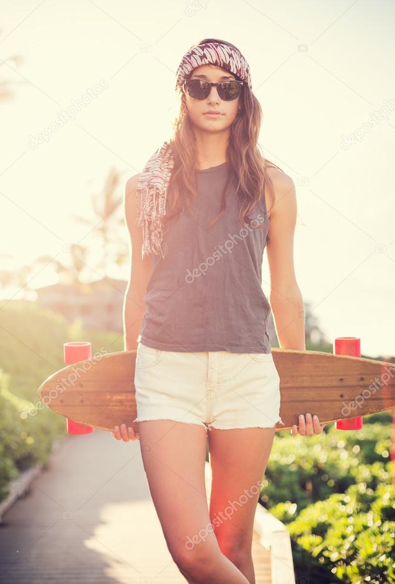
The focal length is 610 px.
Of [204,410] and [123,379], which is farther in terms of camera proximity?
[123,379]

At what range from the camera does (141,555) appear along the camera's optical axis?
4.92 meters

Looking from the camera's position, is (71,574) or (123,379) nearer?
(123,379)

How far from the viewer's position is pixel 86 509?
7036 millimetres

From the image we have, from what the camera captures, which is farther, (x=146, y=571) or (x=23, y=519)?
(x=23, y=519)

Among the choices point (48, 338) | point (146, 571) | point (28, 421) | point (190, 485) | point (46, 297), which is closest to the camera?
point (190, 485)

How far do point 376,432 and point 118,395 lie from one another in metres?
6.55

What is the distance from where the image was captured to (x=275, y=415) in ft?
7.67

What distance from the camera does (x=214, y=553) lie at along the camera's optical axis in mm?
2008

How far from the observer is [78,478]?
30.7 feet

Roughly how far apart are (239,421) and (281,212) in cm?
88

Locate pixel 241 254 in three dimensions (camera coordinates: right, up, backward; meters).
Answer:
(0.17, 0.14, -2.31)

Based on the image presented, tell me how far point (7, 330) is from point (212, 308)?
1134 centimetres

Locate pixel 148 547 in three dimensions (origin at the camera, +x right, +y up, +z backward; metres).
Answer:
(-0.41, -2.13, -5.13)

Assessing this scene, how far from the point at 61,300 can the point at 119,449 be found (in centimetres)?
2887

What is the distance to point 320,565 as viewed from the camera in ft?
13.3

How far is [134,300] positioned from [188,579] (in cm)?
112

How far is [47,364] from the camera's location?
13486mm

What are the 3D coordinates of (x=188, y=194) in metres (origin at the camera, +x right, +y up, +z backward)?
(-0.04, 0.38, -2.40)

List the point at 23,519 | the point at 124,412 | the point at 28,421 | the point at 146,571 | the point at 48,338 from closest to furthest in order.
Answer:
the point at 124,412
the point at 146,571
the point at 23,519
the point at 28,421
the point at 48,338

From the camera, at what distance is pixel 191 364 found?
220cm

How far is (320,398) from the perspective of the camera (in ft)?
10.6

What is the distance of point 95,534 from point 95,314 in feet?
112
